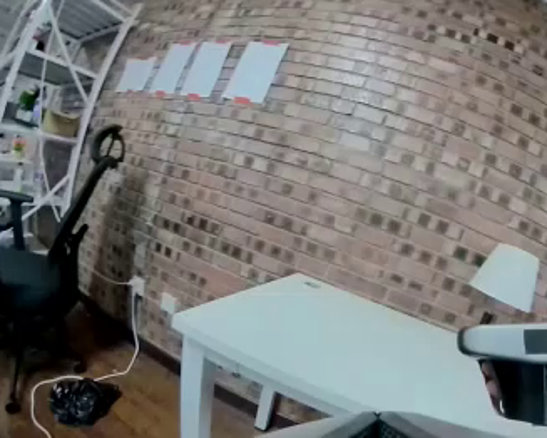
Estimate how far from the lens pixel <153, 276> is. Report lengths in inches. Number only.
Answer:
52.4
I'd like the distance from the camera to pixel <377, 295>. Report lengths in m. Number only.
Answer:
0.824
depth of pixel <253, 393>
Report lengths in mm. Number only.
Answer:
1034
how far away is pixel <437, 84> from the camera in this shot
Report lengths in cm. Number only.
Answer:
80.3
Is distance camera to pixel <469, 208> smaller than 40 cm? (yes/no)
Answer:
no
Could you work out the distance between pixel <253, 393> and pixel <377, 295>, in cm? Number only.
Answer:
75.7
